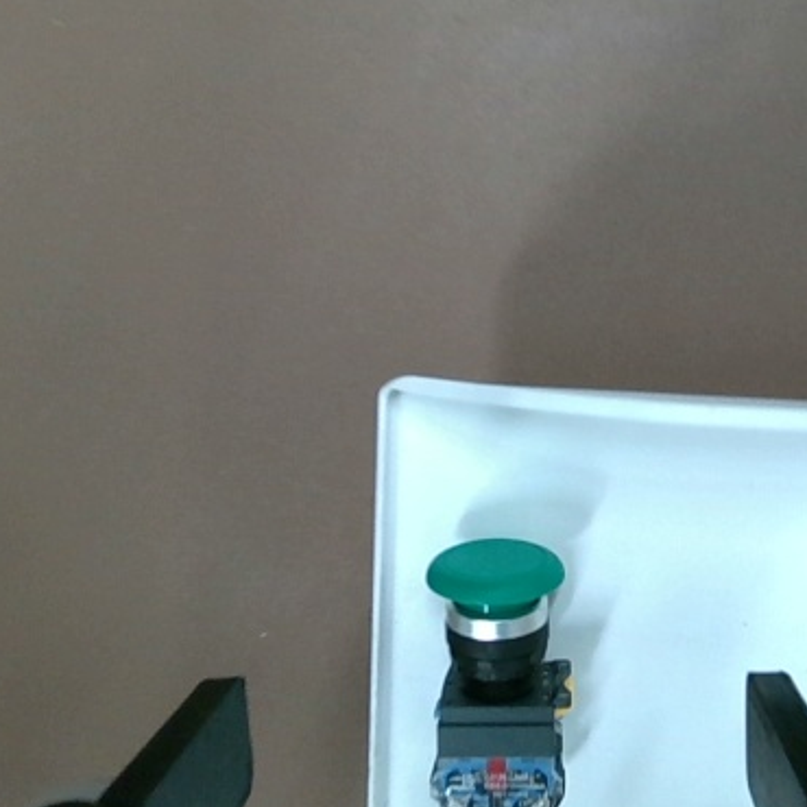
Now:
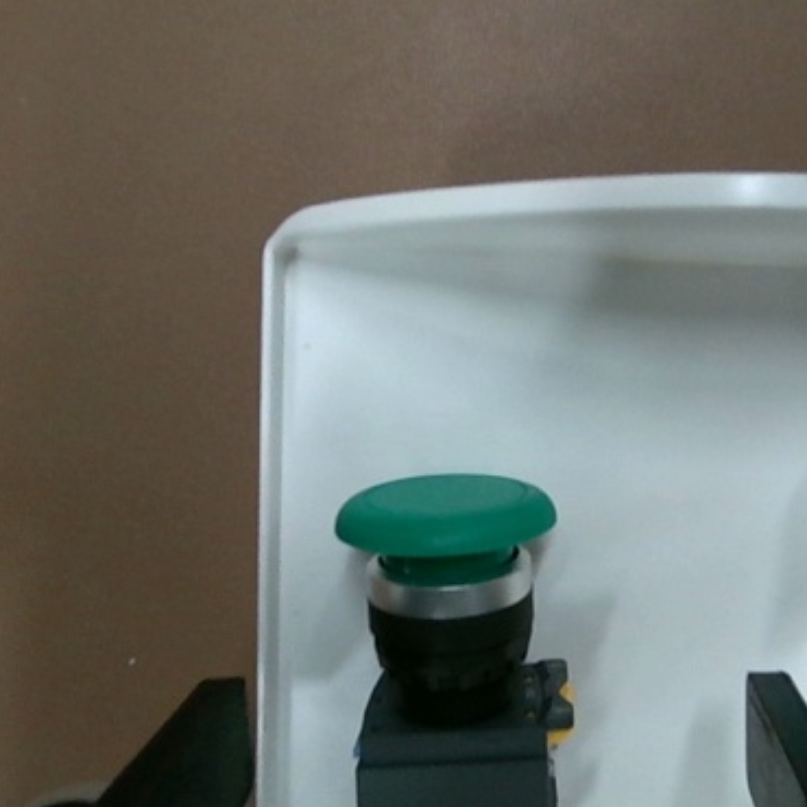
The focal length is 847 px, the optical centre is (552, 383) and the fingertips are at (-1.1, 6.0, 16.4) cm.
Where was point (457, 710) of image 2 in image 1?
[499, 693]
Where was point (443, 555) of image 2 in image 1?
[492, 603]
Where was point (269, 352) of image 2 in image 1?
[380, 451]
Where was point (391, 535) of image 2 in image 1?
[460, 588]
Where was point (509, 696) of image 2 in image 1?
[532, 685]
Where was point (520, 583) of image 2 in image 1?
[541, 616]
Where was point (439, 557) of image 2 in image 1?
[490, 604]
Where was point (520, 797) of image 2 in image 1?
[536, 747]
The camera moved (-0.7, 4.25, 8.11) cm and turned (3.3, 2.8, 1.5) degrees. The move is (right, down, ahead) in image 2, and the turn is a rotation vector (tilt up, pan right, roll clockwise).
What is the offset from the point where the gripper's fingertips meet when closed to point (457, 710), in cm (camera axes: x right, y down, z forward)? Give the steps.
Same point in image 1: (499, 693)
Lens distortion: small
With the camera's turn undone = (499, 693) rotated by (-3.3, -2.8, -1.5) degrees = (465, 753)
Parallax in y = 753 - 710 = 43 px
Pixels from centre = 753 - 383 = 370 px
Depth = (focal length * move down - pixels from centre * move ahead) / parallax = (847 * 4.25 - 370 * 8.11) / 43 = (3599.75 - 3000.7) / 43 = 599.05 / 43 = 13.9 cm
Right of the camera = (x - centre x) * depth / focal length = (457 - 552) * 13.9 / 847 = -1.6 cm
Down from the camera = (y - centre y) * depth / focal length = (710 - 383) * 13.9 / 847 = 5.4 cm
Offset = (right, down, depth) - fingertips = (-1.6, 5.4, 13.9) - (-1.1, 6.0, 16.4) = (-0.5, -0.6, -2.5) cm
Between the fingers? yes
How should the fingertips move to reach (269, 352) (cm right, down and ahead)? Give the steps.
Same point in image 1: (380, 451)
Lens distortion: small
With the camera's turn undone = (380, 451) rotated by (-3.3, -2.8, -1.5) degrees = (338, 507)
Parallax in y = 507 - 352 = 155 px
Pixels from centre = 507 - 383 = 124 px
Depth = (focal length * move down - pixels from centre * move ahead) / parallax = (847 * 4.25 - 124 * 8.11) / 155 = (3599.75 - 1005.64) / 155 = 2594.11 / 155 = 16.7 cm
Right of the camera = (x - centre x) * depth / focal length = (269 - 552) * 16.7 / 847 = -5.6 cm
Down from the camera = (y - centre y) * depth / focal length = (352 - 383) * 16.7 / 847 = -0.6 cm
Offset = (right, down, depth) - fingertips = (-5.6, -0.6, 16.7) - (-1.1, 6.0, 16.4) = (-4.5, -6.6, 0.3) cm
Between the fingers? no
